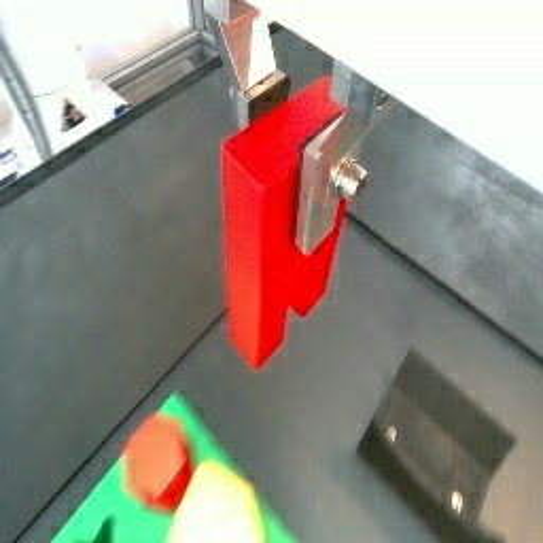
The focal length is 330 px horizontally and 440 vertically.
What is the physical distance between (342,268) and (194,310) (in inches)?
8.65

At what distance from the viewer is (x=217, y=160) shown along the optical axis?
0.442m

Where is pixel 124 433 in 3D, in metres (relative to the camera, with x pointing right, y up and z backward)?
(-0.161, -0.137, -0.376)

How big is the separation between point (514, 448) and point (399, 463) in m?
0.162

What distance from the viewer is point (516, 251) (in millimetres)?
423

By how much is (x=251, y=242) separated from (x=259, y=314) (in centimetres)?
3.4

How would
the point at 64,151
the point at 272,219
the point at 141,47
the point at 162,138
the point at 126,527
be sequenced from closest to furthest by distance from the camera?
1. the point at 272,219
2. the point at 126,527
3. the point at 64,151
4. the point at 162,138
5. the point at 141,47

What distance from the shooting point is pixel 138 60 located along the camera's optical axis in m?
0.814

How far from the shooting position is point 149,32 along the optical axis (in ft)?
2.819

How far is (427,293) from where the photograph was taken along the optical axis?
1.536ft

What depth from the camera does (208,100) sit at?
0.435 meters

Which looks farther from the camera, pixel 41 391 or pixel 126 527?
pixel 41 391

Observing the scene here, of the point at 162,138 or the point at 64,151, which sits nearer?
the point at 64,151

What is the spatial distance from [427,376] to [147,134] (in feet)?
1.276

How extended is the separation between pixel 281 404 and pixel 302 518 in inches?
3.70

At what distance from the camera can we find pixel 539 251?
41.1 centimetres

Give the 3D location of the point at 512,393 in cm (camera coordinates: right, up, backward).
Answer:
(29.9, -10.9, -39.8)

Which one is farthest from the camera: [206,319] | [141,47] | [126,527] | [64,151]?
[141,47]

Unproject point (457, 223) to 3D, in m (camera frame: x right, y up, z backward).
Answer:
(0.266, 0.052, -0.457)

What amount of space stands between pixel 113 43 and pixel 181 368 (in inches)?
27.20

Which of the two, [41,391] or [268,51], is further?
[41,391]

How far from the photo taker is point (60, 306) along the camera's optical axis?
34.3cm

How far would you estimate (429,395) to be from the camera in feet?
1.237
